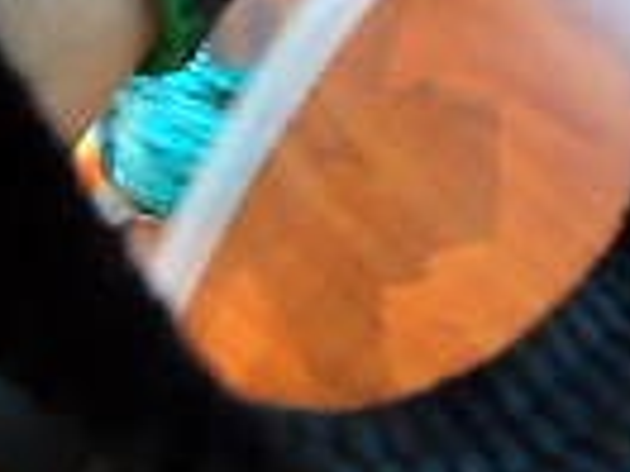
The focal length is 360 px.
Input: Guess how far the spot at 527,145 is from the lens. In millimetres, please. Digits only.
Output: 213
Input: Checking: how far is the spot at 393,193 from my camera right now (millimetres)? Digits only.
Output: 249
Input: i need the depth for the spot at 417,221
In millimetres, please. Digits only.
Output: 244
Input: How far is the spot at 465,221 from where the picture was taken (millimetres)? Digits only.
Output: 232
Input: Estimate the camera's range to the spot at 560,140. In millimetres, please. Digits only.
Output: 203
Input: Could you work out the distance between the spot at 465,221 and the spot at 560,140 (millimetres)? Digits only.
Output: 91
